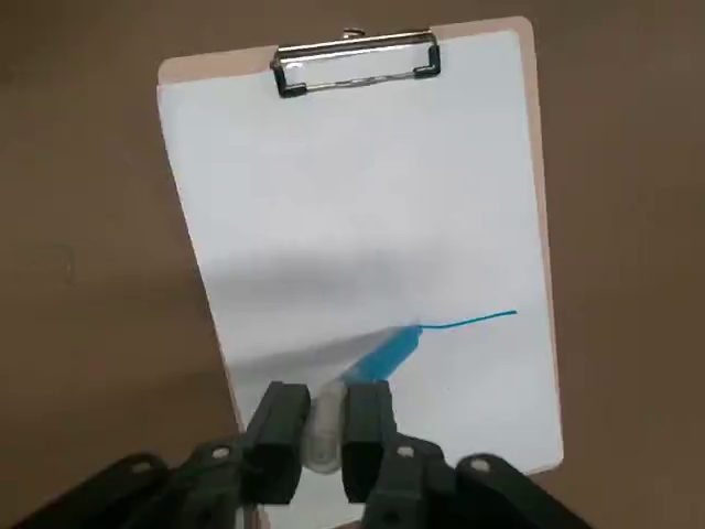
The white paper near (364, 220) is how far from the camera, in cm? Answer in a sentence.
From the viewpoint of this photo, the white paper near (364, 220) is 26.1 cm away.
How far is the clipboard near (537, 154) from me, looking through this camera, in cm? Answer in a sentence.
The clipboard near (537, 154) appears at a camera distance of 27.2 cm.
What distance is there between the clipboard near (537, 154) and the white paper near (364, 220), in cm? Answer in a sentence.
The direct distance between the clipboard near (537, 154) and the white paper near (364, 220) works out to 12.0 cm.
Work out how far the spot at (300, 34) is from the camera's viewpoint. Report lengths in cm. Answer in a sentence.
The spot at (300, 34) is at a depth of 24.0 cm.
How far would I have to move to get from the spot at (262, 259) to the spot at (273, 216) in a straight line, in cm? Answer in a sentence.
Measured in 3D, the distance from the spot at (262, 259) to the spot at (273, 216) is 2.7 cm.
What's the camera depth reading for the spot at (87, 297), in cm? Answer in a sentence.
The distance from the camera to the spot at (87, 297) is 24.5 cm.
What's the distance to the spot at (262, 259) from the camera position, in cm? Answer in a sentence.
From where the picture was taken, the spot at (262, 259) is about 25.6 cm away.
